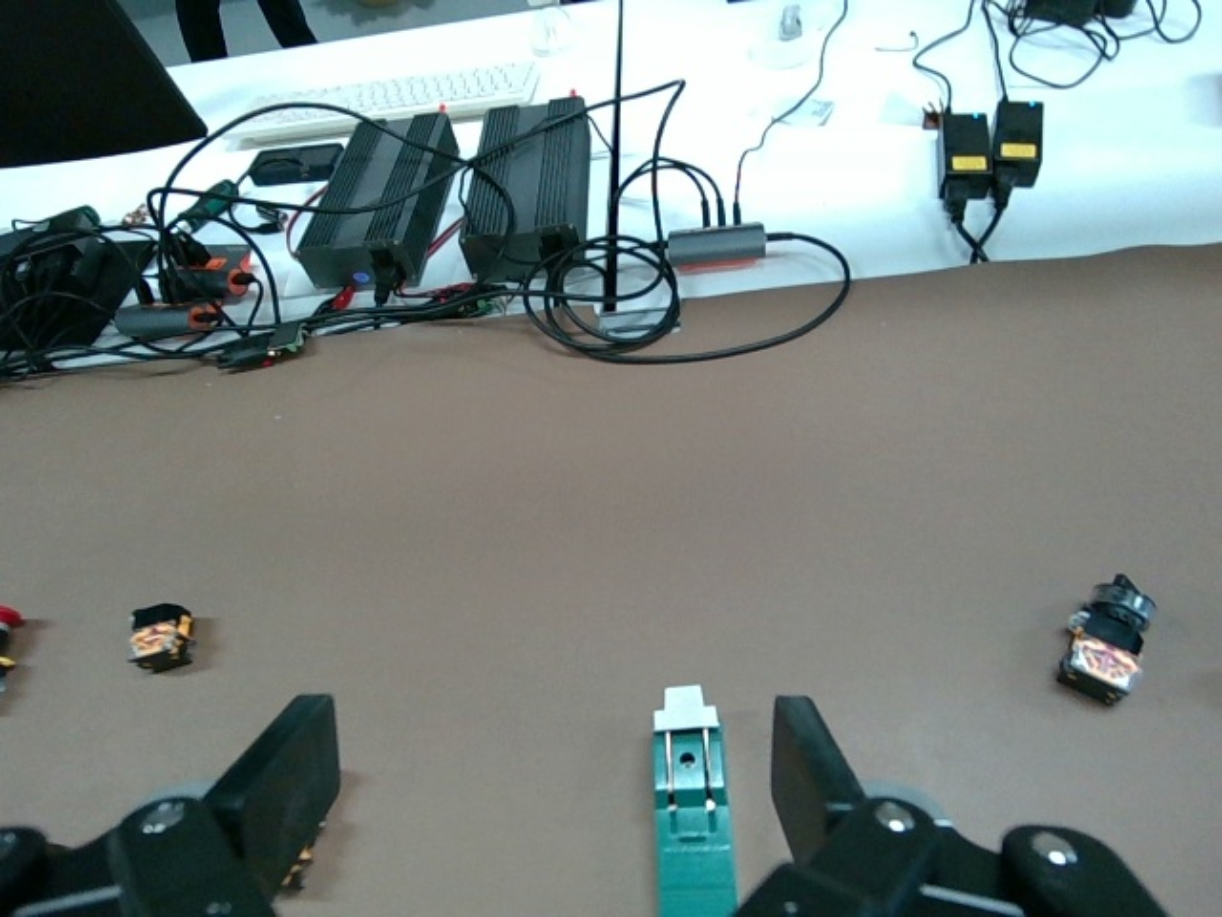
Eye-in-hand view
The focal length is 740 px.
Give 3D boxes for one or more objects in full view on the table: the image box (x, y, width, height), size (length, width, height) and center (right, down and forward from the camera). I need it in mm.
small black electrical component: [1058, 573, 99, 132]; [72, 40, 34]; [301, 114, 448] mm
small black electrical component: [130, 604, 65, 68]; [42, 41, 28]; [-338, 137, 560] mm

